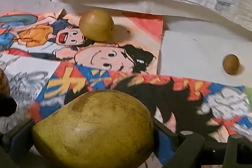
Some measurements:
Q1. Planning a pinch grasp on the round brown-yellow fruit located at [96, 24]: how wide is it?
A1. ~62 mm

Q2. Which one is less deep in the scene, the round brown-yellow fruit located at [96, 24] or the yellow-green pear-shaped fruit located at [93, 133]?
A2. The yellow-green pear-shaped fruit

